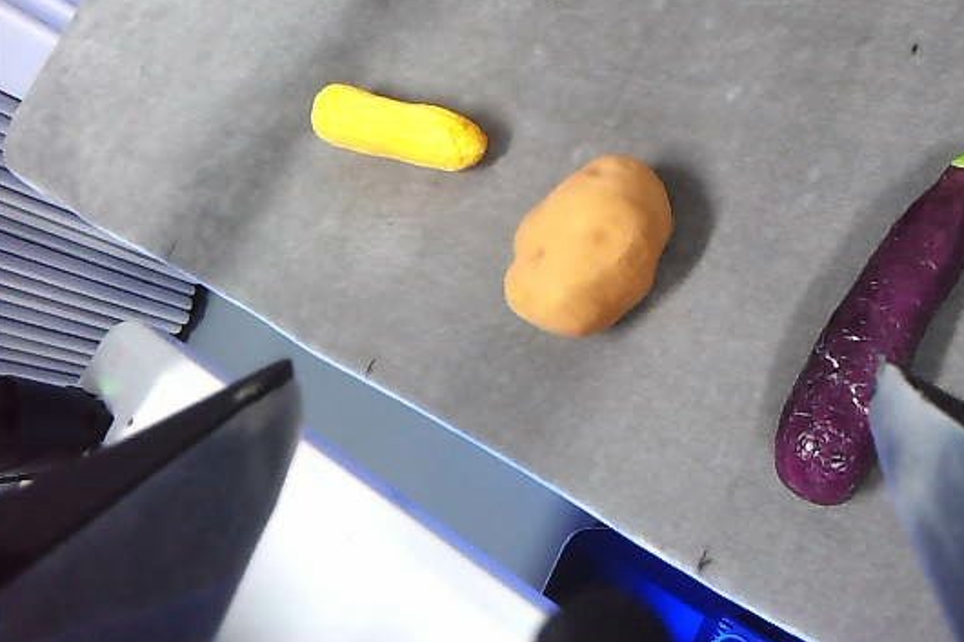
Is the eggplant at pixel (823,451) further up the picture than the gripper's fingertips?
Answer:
No.
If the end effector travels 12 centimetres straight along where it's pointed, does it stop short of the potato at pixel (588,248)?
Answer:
Yes
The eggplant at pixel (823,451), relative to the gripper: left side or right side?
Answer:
With respect to the fingers, the eggplant at pixel (823,451) is located on the right.
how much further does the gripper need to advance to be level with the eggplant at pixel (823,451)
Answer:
The remaining forward travel before the fingers are even with the eggplant at pixel (823,451) is 13.9 centimetres.
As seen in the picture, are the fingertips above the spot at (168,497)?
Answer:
Yes.
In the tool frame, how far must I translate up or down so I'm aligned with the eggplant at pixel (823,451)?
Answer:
For the arm to point straight at the eggplant at pixel (823,451), its up/down shift in gripper coordinates is 11.8 centimetres down.
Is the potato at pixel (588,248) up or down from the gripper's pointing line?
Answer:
To aim directly at the potato at pixel (588,248), the end effector must shift, in its own frame, down.
